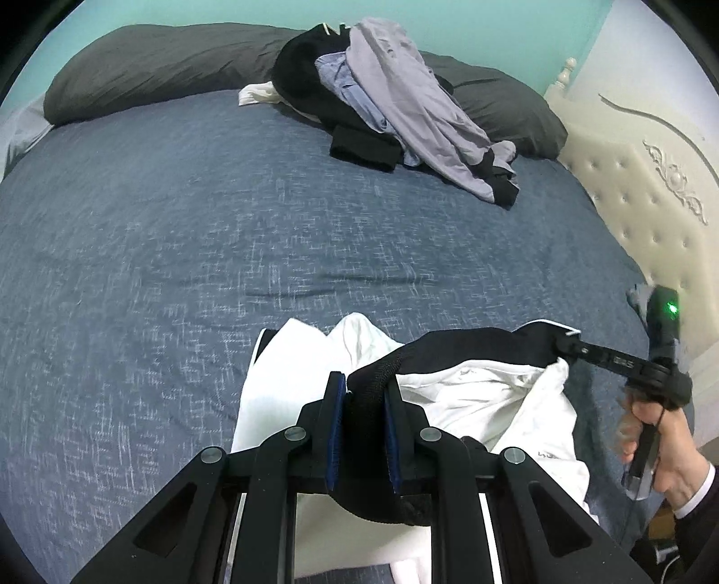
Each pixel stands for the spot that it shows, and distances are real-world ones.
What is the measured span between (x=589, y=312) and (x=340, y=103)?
2.008 ft

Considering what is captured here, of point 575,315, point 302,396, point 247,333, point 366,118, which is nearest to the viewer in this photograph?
point 302,396

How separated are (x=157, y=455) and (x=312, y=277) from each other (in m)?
0.210

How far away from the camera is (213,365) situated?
19.0 centimetres

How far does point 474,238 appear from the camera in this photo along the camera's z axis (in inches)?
15.61

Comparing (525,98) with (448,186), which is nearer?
(448,186)

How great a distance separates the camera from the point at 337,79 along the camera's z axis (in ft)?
1.330

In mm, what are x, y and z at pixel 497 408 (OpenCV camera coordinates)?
(97, 80, 165)

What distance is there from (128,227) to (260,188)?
17.7 cm

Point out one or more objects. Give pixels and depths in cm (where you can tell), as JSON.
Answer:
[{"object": "black collar band", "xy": [473, 346]}, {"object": "cream tufted headboard", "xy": [639, 198]}, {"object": "bed", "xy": [225, 234], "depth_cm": 26.7}]

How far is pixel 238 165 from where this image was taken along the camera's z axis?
343 millimetres

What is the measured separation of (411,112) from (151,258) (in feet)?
1.533

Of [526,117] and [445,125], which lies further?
[526,117]

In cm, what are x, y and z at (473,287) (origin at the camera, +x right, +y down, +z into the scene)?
(14.1, -0.6, 32.8)

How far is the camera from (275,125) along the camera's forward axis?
44.6 cm

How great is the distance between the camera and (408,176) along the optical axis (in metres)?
0.452

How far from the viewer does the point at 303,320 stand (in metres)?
0.237

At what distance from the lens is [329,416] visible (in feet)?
0.264
